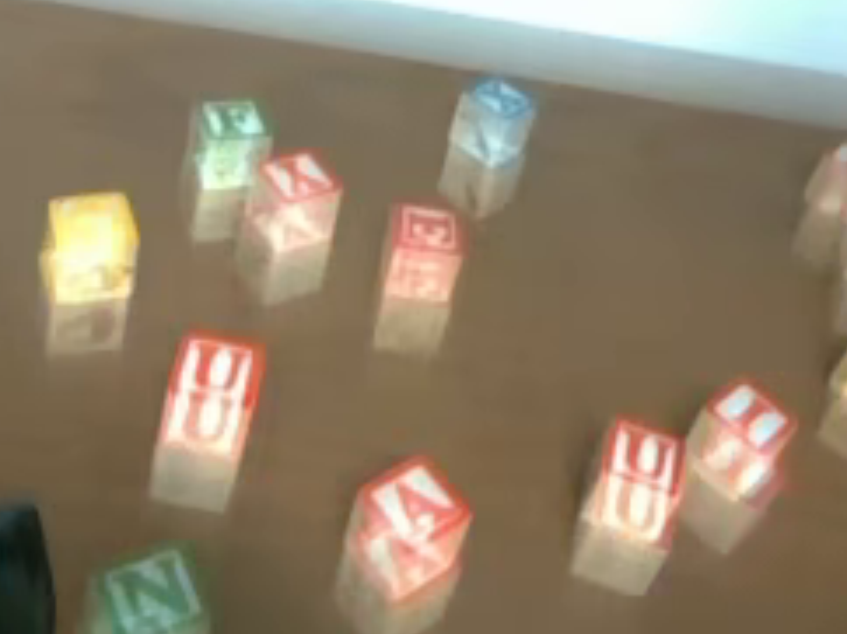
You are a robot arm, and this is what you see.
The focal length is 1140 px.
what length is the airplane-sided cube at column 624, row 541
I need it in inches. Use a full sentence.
The true length of the airplane-sided cube at column 624, row 541, not its pixel size, is 2.3 inches.
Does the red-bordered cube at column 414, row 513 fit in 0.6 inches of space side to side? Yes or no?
no
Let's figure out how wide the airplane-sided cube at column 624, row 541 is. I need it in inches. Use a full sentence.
The estimated width of the airplane-sided cube at column 624, row 541 is 1.3 inches.
